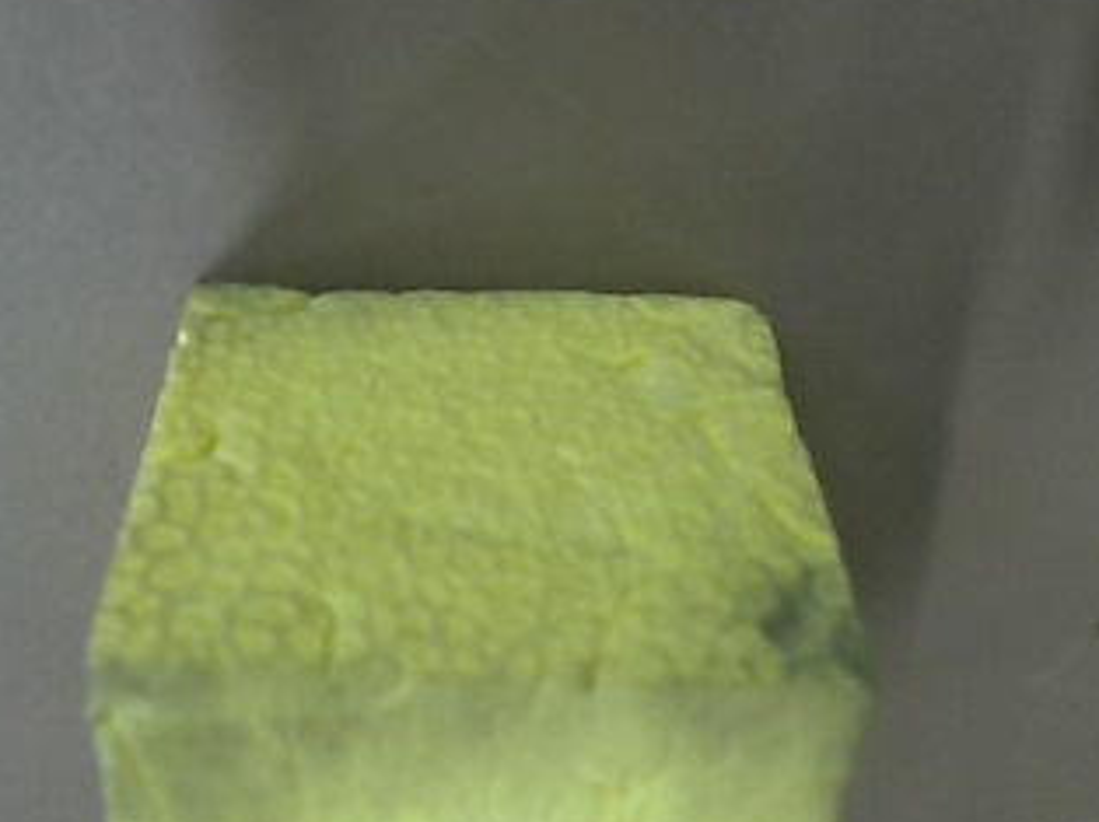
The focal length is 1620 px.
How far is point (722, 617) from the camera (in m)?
0.125
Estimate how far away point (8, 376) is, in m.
0.176
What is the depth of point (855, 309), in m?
0.171
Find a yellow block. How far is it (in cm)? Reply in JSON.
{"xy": [474, 666], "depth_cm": 12.0}
